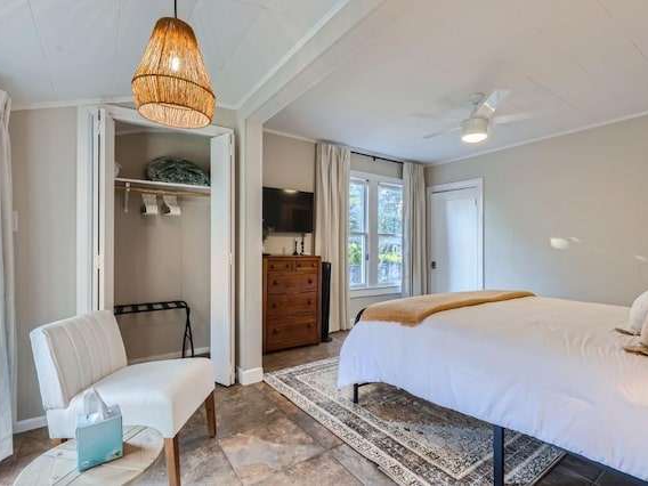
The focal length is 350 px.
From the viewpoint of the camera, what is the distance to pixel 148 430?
146 cm

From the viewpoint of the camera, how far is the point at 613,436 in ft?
4.18

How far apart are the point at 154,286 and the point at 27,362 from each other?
48.6 inches

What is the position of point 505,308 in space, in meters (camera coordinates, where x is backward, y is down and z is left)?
(-2.46, 0.47, -1.31)

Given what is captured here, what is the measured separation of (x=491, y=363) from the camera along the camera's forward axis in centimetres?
173

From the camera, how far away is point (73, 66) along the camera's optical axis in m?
2.08

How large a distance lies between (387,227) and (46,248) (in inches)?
164

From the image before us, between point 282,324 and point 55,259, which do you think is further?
point 282,324

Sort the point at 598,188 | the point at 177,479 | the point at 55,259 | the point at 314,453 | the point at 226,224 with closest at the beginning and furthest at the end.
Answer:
the point at 177,479 < the point at 314,453 < the point at 55,259 < the point at 226,224 < the point at 598,188

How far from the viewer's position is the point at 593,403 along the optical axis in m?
1.34

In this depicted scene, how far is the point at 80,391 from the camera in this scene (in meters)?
1.81

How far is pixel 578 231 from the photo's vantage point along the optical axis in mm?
3868

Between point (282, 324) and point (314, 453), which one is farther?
point (282, 324)

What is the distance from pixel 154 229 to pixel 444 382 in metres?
3.01

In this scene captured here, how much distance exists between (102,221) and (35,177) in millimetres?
501

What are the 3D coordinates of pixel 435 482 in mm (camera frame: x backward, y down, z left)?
(-1746, 1213, -567)

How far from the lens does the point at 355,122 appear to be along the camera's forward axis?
3.83 m

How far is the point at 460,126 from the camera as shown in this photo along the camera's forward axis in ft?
12.3

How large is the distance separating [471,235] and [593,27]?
3.19 m

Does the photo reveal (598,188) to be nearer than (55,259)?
No

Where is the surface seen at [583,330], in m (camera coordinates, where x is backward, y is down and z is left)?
(-1.82, 0.47, -1.39)

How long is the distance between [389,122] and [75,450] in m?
3.63

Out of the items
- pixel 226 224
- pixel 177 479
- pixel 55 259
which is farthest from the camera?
pixel 226 224
